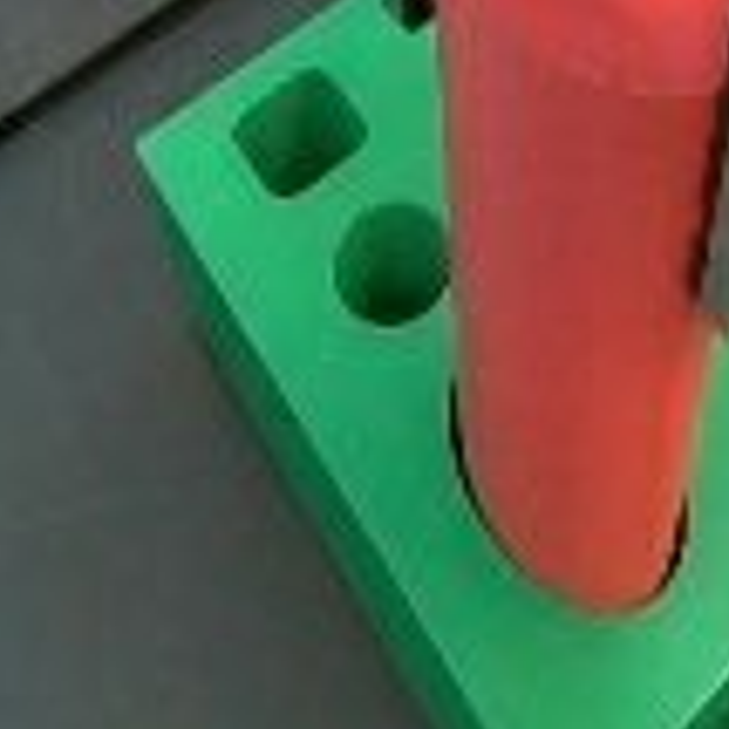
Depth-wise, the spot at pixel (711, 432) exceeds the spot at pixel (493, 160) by 72 millimetres.
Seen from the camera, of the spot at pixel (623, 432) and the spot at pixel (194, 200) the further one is the spot at pixel (194, 200).
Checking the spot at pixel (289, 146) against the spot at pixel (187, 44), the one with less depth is the spot at pixel (289, 146).
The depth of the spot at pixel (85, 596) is 272 millimetres.
